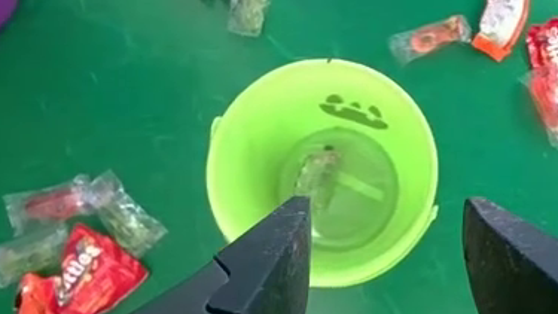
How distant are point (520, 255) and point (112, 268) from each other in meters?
0.408

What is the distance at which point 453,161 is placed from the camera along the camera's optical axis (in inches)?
15.82

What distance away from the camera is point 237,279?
0.071 metres

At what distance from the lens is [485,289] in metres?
0.088

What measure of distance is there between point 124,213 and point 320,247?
6.90 inches

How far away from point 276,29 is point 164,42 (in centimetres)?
10.7

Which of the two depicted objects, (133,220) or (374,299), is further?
(133,220)

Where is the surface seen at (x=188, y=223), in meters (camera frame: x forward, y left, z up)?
(0.439, 0.076, -0.058)

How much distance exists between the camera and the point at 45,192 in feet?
1.529

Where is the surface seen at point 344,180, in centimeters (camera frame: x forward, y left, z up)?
(41.3, -5.7, -2.0)

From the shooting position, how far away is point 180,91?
46.5cm

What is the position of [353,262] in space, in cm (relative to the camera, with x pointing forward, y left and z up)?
(32.7, -5.1, -7.2)

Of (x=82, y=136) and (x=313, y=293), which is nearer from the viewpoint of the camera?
(x=313, y=293)

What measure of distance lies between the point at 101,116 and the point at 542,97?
1.307ft

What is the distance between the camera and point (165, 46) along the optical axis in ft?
1.563

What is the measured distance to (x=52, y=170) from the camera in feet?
1.553

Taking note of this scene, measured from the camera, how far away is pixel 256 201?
378 millimetres

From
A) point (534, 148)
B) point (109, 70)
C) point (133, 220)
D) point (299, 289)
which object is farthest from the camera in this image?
point (109, 70)

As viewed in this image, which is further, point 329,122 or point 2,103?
point 2,103

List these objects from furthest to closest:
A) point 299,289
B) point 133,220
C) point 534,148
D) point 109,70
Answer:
1. point 109,70
2. point 133,220
3. point 534,148
4. point 299,289

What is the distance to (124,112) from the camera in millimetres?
472

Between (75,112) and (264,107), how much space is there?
0.221 m

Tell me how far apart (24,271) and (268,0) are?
0.322 meters
